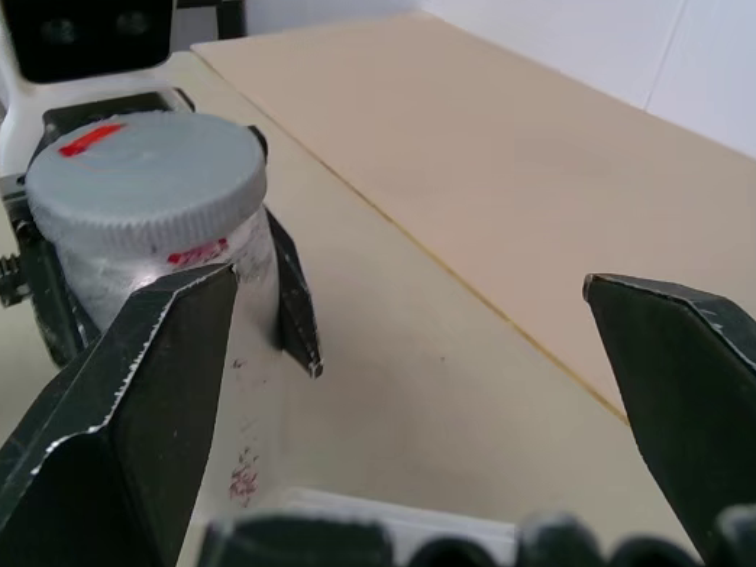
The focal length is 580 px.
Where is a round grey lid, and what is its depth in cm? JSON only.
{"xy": [141, 185], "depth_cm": 11.6}
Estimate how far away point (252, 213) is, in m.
0.13
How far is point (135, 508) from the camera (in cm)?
6.3
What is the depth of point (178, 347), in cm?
7.4
